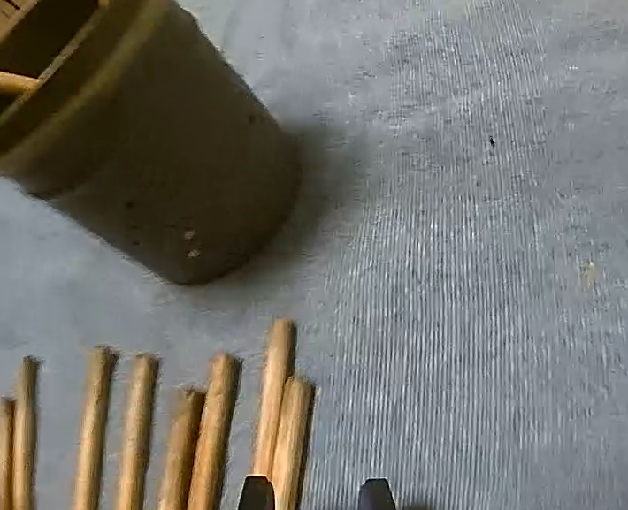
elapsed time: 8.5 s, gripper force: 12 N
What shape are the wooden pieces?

They are long, thin rods.

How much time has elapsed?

8.5 seconds

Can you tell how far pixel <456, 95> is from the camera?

Its depth is about 184 mm.

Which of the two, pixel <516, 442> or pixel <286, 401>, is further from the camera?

Pixel <286, 401>.

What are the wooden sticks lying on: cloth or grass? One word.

Cloth

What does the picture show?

A dark cup-like container stands on a grey ribbed cloth near a row of light wooden sticks, with two dark gripper tips at the bottom edge.

